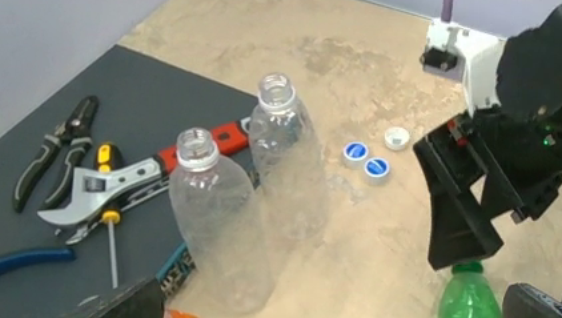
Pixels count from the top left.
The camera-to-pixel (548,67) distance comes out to 0.309 m.
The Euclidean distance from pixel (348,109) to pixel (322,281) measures 0.256 m.
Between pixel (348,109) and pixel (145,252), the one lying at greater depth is pixel (348,109).
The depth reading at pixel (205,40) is 0.883 m.
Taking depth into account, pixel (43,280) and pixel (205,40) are 0.437 m apart.
